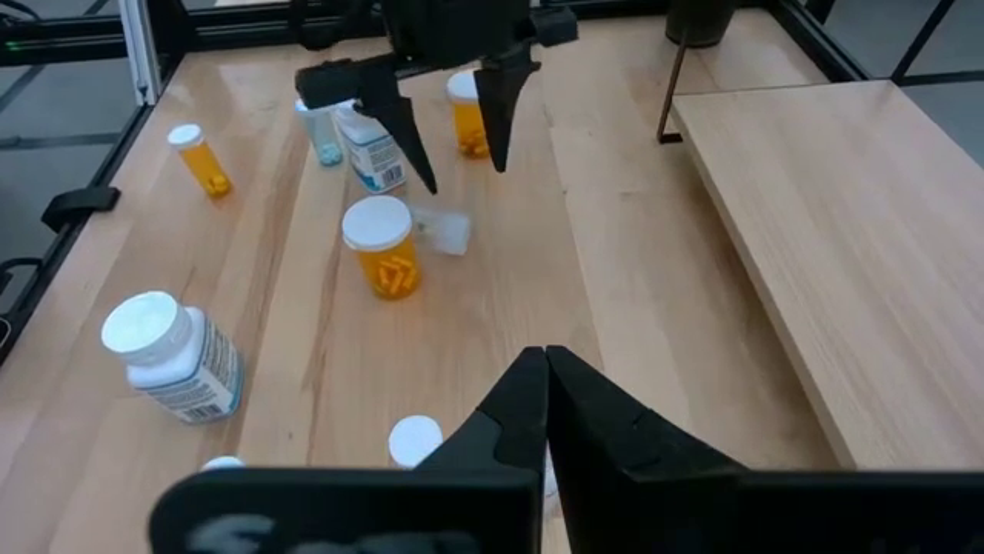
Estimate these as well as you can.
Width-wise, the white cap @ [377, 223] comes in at 45mm.
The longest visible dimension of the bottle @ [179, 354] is 90mm.
